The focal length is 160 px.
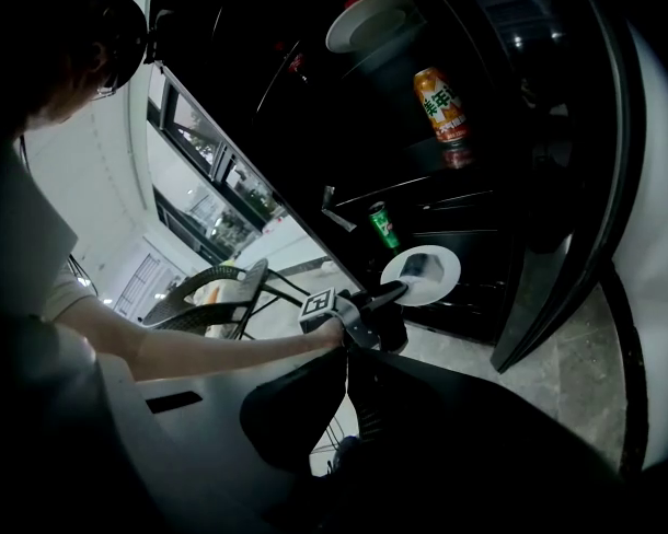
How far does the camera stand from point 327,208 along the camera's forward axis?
319 mm

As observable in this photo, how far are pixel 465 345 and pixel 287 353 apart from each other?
46.0 centimetres

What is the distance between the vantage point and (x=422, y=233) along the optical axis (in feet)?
1.239

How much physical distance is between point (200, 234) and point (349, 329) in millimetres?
2963

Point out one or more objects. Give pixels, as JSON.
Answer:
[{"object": "door", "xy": [580, 209]}]

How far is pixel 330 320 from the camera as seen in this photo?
0.238m

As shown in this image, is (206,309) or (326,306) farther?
(206,309)

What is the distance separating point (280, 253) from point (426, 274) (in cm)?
111.2

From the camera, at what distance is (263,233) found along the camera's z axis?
1.463 m

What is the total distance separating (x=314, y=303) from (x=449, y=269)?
0.239 meters

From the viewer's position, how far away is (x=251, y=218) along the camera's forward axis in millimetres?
1443

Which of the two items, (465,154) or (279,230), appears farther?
(279,230)

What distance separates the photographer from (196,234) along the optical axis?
2209 millimetres

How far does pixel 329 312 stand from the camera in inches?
9.40

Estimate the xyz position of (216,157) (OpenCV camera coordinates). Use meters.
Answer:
(-0.889, -0.809, 0.967)

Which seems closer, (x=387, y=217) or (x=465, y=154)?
(x=465, y=154)

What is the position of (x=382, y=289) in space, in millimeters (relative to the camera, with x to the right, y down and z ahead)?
(81, 38, 266)

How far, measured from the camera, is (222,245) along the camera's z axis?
7.605ft
